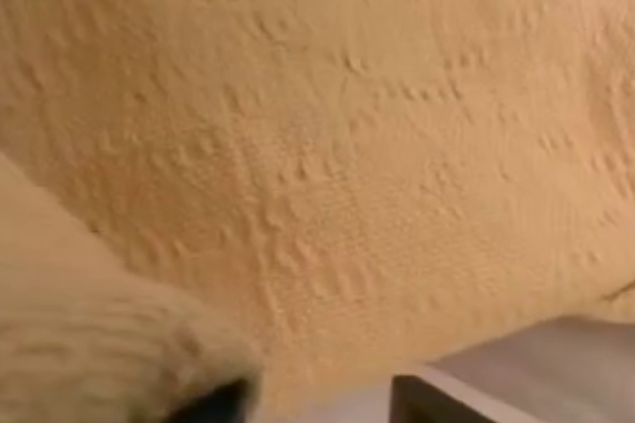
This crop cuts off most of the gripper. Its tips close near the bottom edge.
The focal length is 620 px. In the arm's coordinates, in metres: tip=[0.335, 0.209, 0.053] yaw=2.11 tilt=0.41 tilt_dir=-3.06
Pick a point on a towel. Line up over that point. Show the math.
Towel: pixel (414, 155)
Going straight down, the gripper lands at: (271, 374)
Gap right in the image ~ 0.041 m
Gap up in the image ~ 0.058 m
Image right, in the arm's axes = (cos(yaw), sin(yaw)) = (cos(2.11), sin(2.11)) = (-0.513, 0.858)
Image up, in the arm's axes = (-sin(yaw), cos(yaw)) = (-0.858, -0.513)
Move = gap right * image right + gap up * image up = 0.041 * (-0.513, 0.858) + 0.058 * (-0.858, -0.513) = (-0.071, 0.005) m
Target = tip + move = (0.335, 0.209) + (-0.071, 0.005) = (0.264, 0.214) m
Length of the move = sqrt((-0.071)**2 + 0.005**2) = 0.071 m
Lined up before moving (within 0.02 m)? 0.071 >= 0.02, so no
